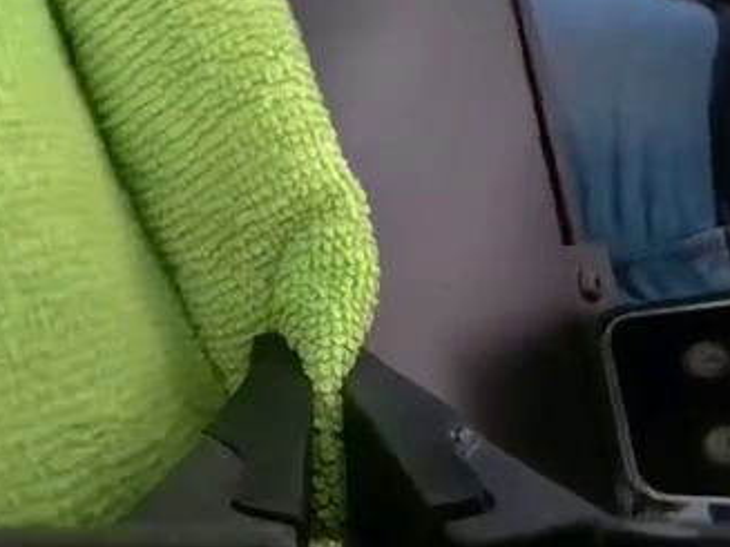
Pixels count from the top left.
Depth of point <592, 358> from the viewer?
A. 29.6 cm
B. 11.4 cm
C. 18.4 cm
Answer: C. 18.4 cm
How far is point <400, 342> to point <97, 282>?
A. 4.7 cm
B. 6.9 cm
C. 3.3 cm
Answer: B. 6.9 cm
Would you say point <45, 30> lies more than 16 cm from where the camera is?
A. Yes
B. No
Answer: B. No
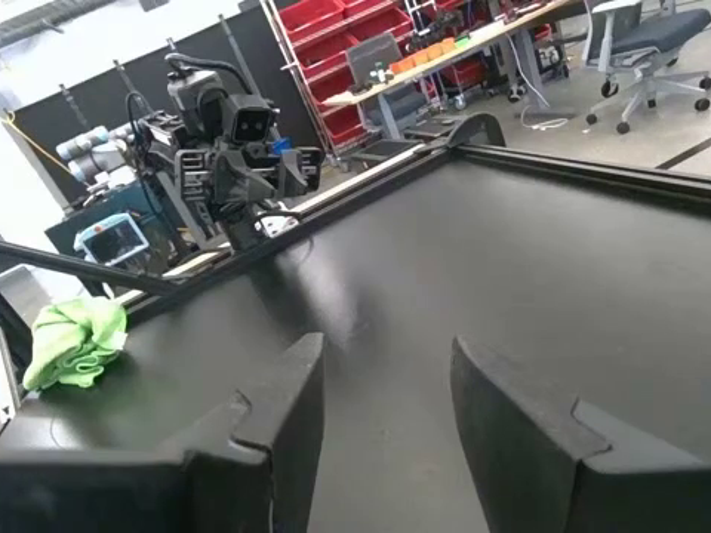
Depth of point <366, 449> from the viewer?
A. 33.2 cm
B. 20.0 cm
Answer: A. 33.2 cm
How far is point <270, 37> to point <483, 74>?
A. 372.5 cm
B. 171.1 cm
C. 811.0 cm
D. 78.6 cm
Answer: B. 171.1 cm
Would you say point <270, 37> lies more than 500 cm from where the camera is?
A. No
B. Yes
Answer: A. No
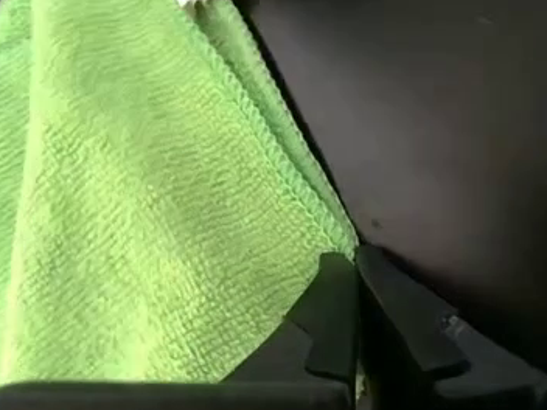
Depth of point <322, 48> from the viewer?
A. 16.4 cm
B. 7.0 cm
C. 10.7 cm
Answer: C. 10.7 cm
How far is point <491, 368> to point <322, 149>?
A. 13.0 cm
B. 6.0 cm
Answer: B. 6.0 cm
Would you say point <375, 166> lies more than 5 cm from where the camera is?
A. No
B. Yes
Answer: B. Yes
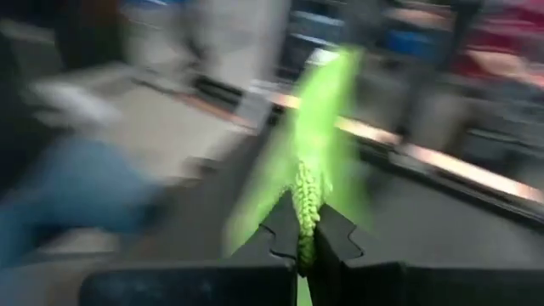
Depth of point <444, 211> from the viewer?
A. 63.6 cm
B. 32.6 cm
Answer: A. 63.6 cm
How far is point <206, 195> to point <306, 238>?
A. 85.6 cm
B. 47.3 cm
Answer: B. 47.3 cm
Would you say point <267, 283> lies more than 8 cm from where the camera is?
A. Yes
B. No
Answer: B. No
